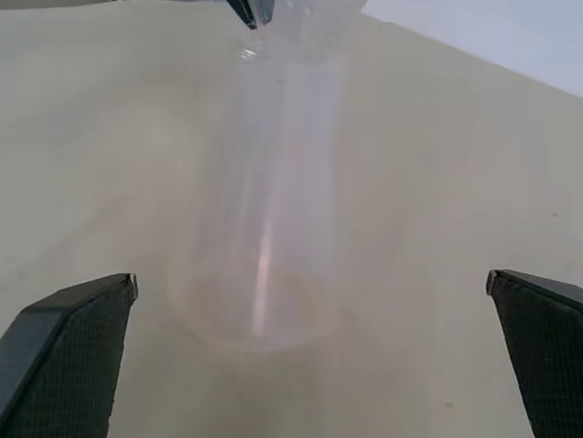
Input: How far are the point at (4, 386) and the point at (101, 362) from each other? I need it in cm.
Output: 2.3 cm
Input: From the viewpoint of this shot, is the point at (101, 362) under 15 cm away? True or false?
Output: true
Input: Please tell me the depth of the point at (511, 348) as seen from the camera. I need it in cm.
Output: 9.3 cm
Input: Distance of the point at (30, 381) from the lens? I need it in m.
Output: 0.060 m
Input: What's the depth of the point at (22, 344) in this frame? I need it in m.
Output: 0.066 m
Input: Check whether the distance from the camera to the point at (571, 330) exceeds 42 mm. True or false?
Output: true
